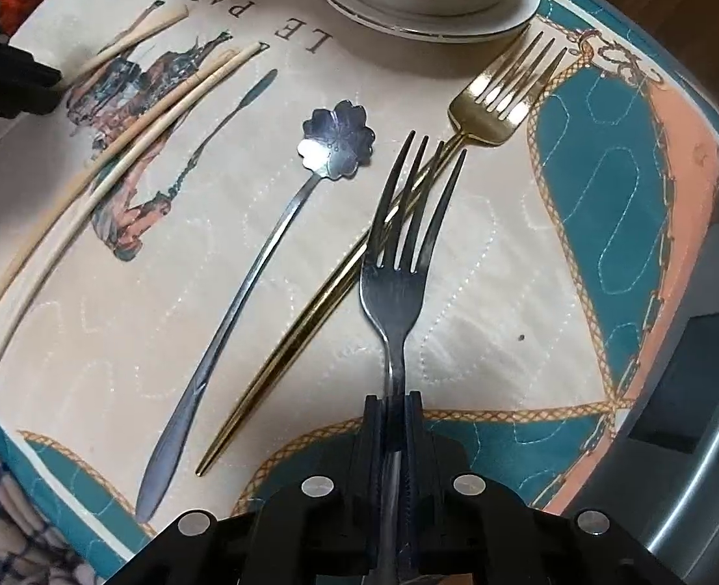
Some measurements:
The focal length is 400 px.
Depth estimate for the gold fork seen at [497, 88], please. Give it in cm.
14.4 centimetres
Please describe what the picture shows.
A black gripper is positioned at a silver fork on a decorated mat, alongside a gold fork, a flower-headed spoon, thin wooden sticks and a white saucer.
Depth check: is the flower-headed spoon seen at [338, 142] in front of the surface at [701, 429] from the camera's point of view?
yes
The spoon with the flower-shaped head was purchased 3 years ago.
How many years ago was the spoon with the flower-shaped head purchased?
The spoon was purchased 3 years ago.
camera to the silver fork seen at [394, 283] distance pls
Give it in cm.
13.0 centimetres
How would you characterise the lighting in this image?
Dim and uneven, with some reflections.
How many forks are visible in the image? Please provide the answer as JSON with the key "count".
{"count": 2}
